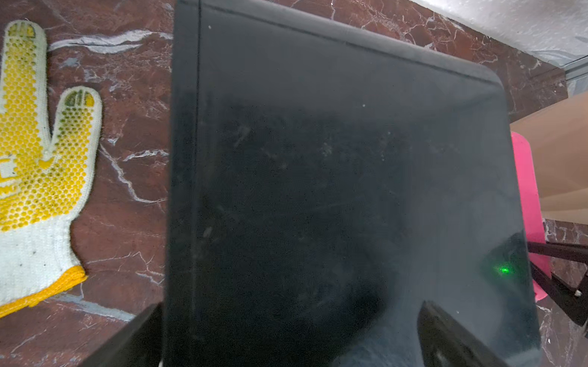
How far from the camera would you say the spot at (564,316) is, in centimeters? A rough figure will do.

48 centimeters

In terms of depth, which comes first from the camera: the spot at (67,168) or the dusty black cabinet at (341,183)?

The dusty black cabinet at (341,183)

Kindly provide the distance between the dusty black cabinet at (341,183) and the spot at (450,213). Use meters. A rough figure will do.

0.07 meters

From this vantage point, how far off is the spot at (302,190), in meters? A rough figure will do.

0.10 meters

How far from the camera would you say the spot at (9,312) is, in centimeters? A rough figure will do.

19 centimeters

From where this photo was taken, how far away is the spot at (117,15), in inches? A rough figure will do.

10 inches

